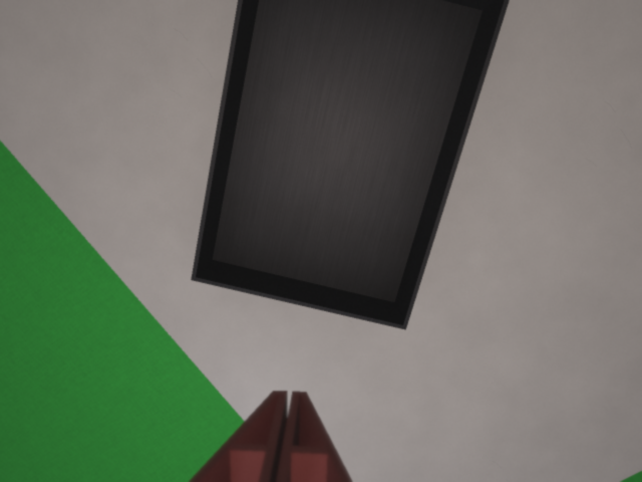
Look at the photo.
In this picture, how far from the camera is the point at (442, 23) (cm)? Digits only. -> 33.1
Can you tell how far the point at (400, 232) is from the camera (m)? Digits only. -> 0.373
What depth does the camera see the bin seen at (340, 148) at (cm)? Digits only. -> 35.7
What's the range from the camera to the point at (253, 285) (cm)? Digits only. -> 34.9
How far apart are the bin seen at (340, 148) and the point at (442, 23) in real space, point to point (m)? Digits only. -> 0.124
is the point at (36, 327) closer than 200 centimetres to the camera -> Yes
